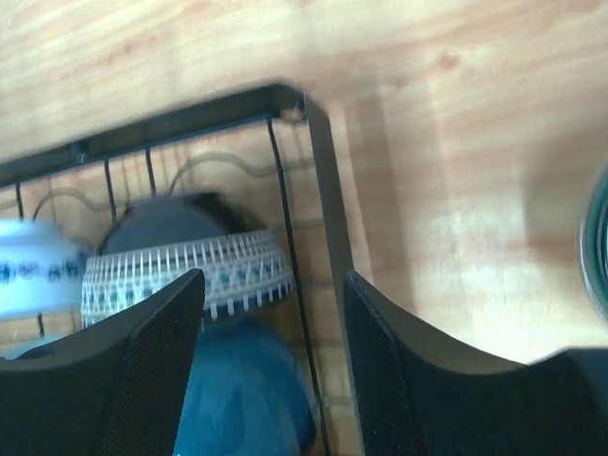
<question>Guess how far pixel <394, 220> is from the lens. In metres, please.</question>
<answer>0.25m</answer>
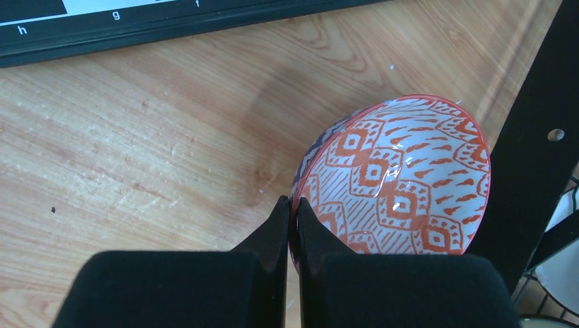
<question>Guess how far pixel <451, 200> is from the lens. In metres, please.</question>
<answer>0.17m</answer>
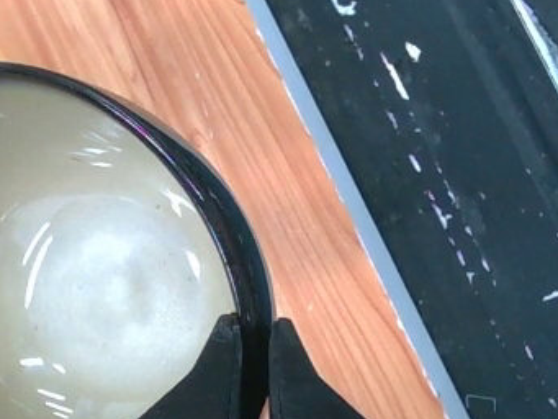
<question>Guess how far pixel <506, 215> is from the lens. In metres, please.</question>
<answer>0.27m</answer>
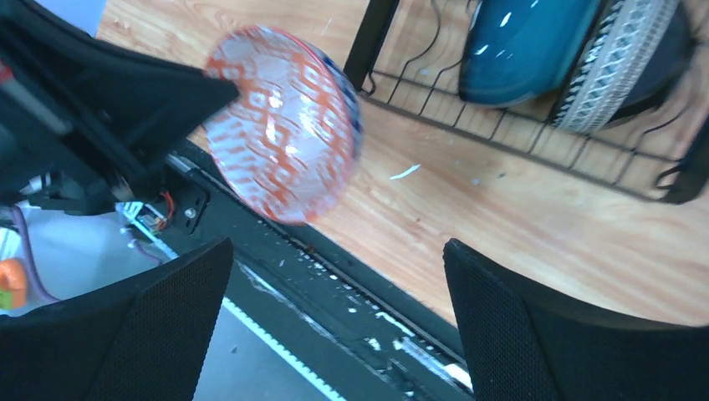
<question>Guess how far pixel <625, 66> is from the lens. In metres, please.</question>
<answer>0.22m</answer>
